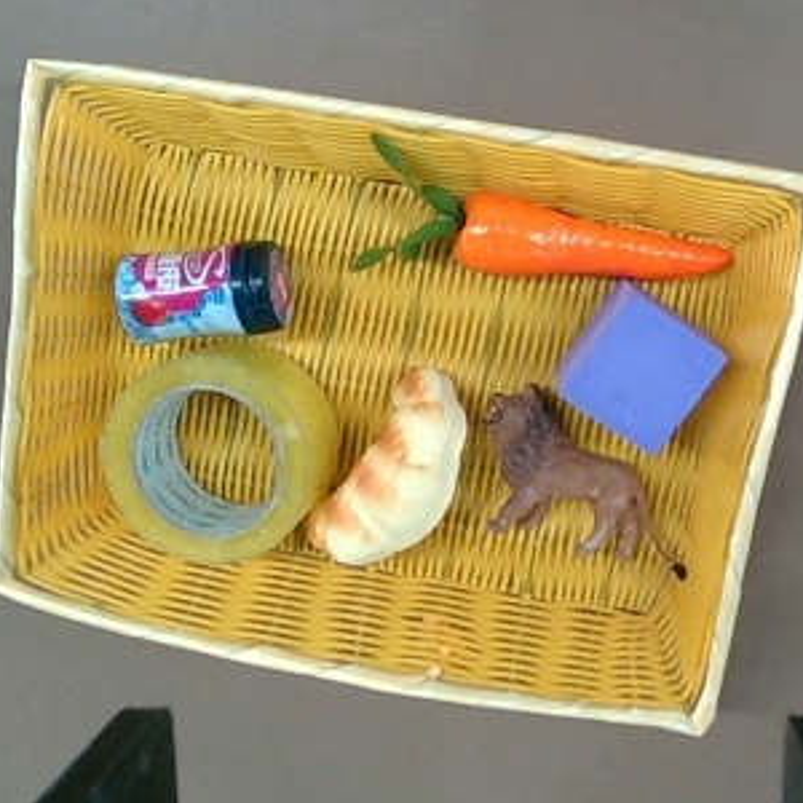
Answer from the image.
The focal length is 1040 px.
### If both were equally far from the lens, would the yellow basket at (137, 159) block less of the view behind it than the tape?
no

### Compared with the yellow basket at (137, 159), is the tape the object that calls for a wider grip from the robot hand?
no

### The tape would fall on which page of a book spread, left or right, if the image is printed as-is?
left

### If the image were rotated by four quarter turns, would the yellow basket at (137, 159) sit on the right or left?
left

